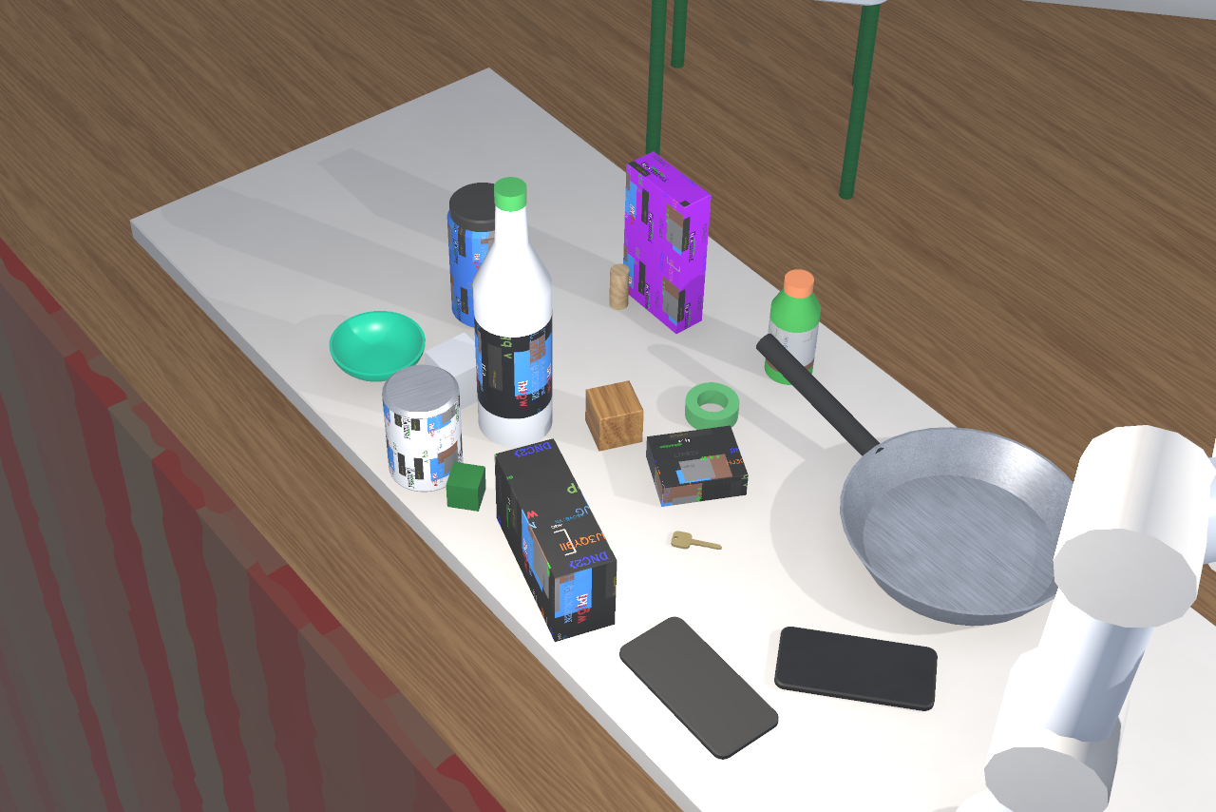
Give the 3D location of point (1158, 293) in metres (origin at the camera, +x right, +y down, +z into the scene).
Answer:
(1.008, -0.206, 3.368)

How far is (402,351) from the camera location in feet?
6.416

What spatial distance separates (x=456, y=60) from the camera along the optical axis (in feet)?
12.660

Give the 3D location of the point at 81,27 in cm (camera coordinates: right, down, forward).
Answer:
(-112.3, -80.7, 392.0)

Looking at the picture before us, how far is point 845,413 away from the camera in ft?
6.009

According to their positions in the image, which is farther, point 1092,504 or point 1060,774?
point 1060,774

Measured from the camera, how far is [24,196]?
350.4cm

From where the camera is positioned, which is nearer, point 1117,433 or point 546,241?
point 1117,433

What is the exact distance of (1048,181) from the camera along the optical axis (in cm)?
360.2

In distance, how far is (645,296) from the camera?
2005 millimetres

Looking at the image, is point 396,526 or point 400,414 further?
point 396,526

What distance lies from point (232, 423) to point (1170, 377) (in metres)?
1.618

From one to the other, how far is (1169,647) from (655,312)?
647 millimetres

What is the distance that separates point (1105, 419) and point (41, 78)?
2.227m

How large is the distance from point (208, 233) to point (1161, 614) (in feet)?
4.123

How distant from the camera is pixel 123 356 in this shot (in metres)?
3.193

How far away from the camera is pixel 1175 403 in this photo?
3160 millimetres

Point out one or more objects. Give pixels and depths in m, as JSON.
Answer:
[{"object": "pan", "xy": [945, 512], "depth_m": 1.805}, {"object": "box", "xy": [666, 241], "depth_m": 1.922}]
